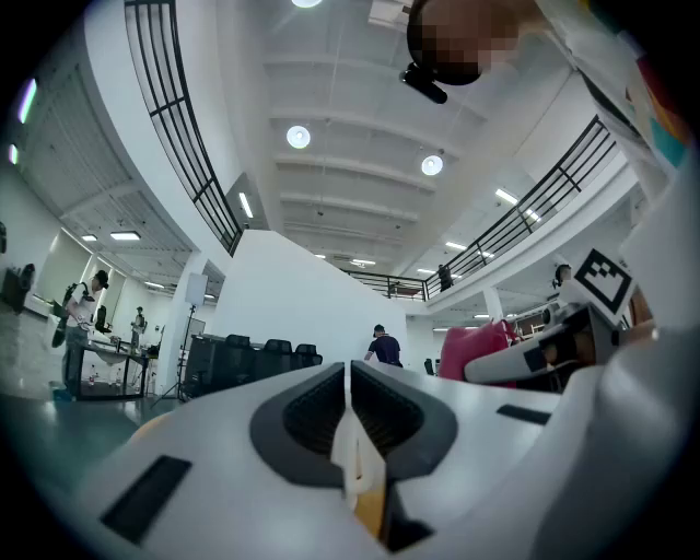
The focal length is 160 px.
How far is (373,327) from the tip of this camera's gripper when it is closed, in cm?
351.3

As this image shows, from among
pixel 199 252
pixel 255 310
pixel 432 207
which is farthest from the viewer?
pixel 432 207

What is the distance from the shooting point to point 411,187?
5.150 metres

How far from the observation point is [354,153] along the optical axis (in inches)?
168.82

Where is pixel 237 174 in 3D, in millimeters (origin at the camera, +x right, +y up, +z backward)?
(-2628, 2489, -3067)

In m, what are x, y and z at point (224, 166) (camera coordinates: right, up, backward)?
(-2.598, 2.362, -2.552)

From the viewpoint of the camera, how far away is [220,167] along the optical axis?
8.011 ft

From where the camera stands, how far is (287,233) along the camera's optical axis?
23.560ft

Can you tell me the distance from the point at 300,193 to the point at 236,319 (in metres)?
4.759

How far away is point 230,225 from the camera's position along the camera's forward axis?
3.255 meters

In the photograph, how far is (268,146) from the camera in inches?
146.08

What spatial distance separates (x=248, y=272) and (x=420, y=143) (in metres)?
5.793

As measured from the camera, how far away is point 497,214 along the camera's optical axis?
4.777 m

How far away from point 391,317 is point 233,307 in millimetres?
3384

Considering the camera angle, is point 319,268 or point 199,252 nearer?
point 199,252

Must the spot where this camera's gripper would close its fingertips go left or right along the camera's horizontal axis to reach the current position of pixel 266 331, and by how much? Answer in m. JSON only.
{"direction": "left", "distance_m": 1.607}

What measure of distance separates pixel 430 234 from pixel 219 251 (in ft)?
22.208

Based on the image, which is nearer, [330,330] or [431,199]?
[330,330]

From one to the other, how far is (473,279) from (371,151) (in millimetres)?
4611

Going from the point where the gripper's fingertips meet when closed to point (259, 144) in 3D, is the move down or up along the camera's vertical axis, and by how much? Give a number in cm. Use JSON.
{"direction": "up", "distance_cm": 364.9}

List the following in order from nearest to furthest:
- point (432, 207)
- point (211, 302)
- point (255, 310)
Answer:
point (255, 310) → point (211, 302) → point (432, 207)

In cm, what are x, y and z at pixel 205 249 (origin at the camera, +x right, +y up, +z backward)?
(-256.1, 53.3, -236.2)

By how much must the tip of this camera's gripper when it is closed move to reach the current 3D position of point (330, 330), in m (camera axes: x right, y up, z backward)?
(-0.381, -0.965, -3.092)

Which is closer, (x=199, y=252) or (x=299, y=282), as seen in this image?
(x=199, y=252)

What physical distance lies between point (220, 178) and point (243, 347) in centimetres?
328.0

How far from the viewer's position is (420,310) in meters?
5.476

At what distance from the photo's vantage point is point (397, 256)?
823.7 cm
